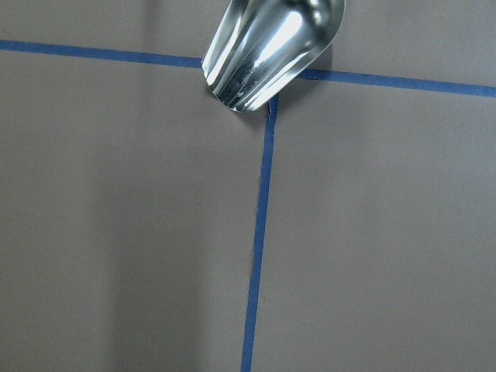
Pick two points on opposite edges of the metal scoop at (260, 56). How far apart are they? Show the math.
Actual size ≈ 10.8 cm
Endpoints: (204, 56), (318, 56)
Size in the image = 318 − 204 = 114 px
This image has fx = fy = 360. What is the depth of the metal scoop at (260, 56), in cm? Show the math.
Depth = focal length × actual size ÷ size in the image = 360 × 10.8 ÷ 114 = 34.1 cm
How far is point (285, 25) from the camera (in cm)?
32.9
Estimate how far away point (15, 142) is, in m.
0.359
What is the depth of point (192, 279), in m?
0.360
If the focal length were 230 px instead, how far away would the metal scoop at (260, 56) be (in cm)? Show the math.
Depth = focal length × actual size ÷ size in the image = 230 × 10.8 ÷ 114 = 21.8 cm
